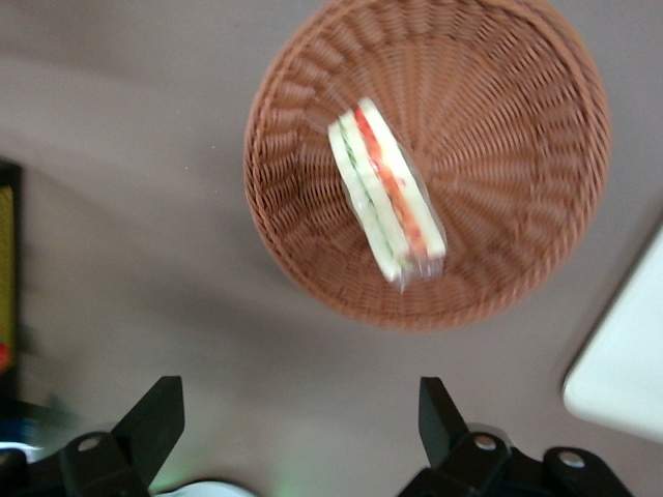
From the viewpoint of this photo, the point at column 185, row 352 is 48.2 cm away.
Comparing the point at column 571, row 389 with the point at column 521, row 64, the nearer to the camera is the point at column 521, row 64.
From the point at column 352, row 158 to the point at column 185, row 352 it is 31.8 cm.
